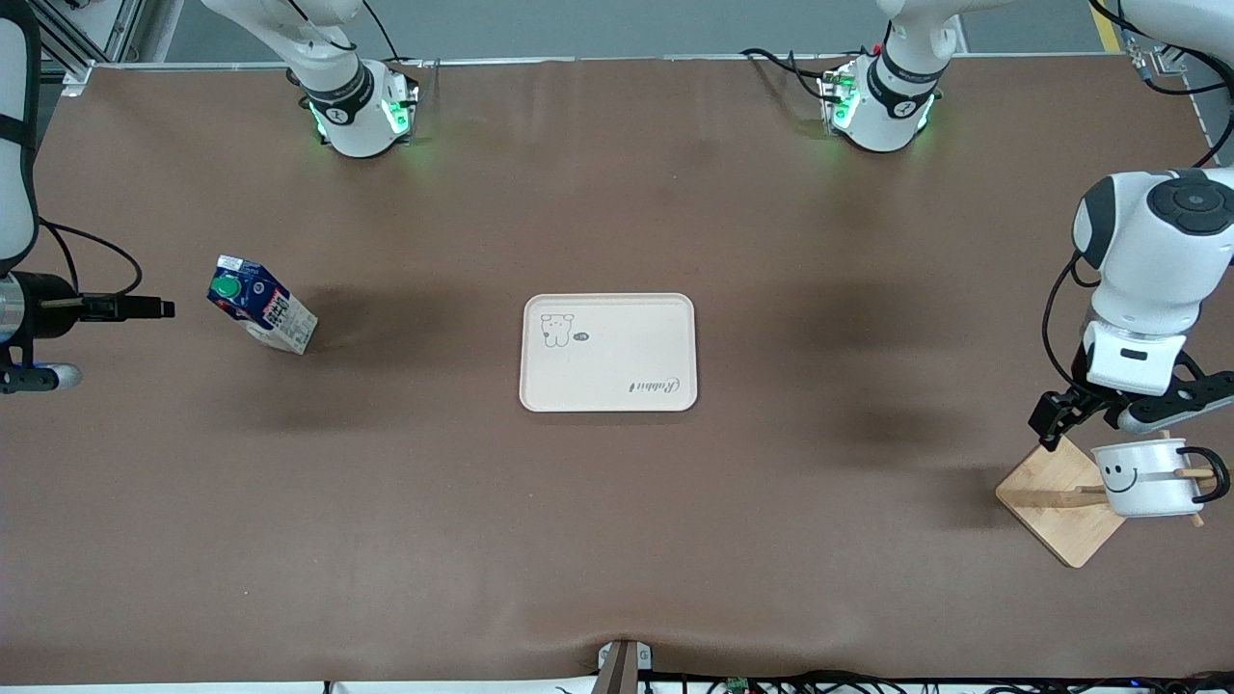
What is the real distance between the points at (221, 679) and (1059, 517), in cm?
131.4
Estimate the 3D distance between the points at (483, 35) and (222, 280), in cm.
182.1
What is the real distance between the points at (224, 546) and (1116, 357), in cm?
124.2
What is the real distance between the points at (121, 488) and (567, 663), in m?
0.795
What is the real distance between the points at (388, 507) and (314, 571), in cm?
14.3
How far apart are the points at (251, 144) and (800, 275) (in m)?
1.134
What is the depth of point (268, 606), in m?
0.993
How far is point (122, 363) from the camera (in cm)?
114.2
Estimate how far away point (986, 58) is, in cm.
134.7
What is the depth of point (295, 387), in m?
1.114
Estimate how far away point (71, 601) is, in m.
0.996
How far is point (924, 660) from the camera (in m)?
0.948
